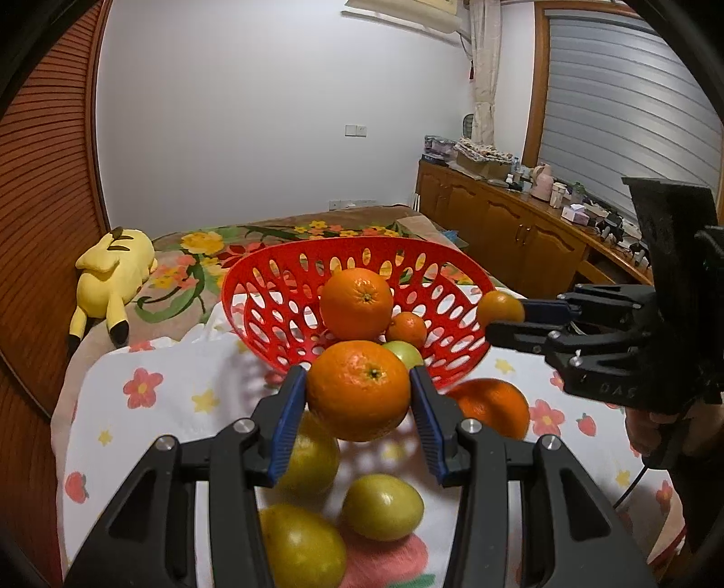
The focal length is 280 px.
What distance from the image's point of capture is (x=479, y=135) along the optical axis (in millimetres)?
1708

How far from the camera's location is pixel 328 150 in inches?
72.52

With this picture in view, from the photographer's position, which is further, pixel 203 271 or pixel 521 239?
pixel 521 239

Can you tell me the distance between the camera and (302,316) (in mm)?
315

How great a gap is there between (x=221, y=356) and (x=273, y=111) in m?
1.884

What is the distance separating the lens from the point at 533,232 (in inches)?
50.71

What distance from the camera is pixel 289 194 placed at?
76.78 inches

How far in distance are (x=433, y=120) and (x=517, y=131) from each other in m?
0.734

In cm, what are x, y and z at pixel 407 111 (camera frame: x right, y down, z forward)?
(39.1, -150.5, 183.0)

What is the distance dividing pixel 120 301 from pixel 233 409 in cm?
66.7

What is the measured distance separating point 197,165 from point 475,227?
197.4 centimetres

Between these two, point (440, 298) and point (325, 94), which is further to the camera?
point (325, 94)

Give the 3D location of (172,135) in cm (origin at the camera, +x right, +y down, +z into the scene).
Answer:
(-126.3, -111.0, 131.2)

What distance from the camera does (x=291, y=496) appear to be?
0.171 meters

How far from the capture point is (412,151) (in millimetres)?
2067

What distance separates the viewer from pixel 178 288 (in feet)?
2.611

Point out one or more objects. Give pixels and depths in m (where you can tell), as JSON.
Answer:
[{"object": "wooden sideboard", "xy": [512, 231], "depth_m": 1.432}, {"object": "red basket", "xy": [272, 281], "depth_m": 0.289}, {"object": "yellow plush toy", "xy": [116, 272]}, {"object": "flowered tablecloth", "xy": [150, 416], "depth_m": 0.198}]

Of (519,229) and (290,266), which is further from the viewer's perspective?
(519,229)
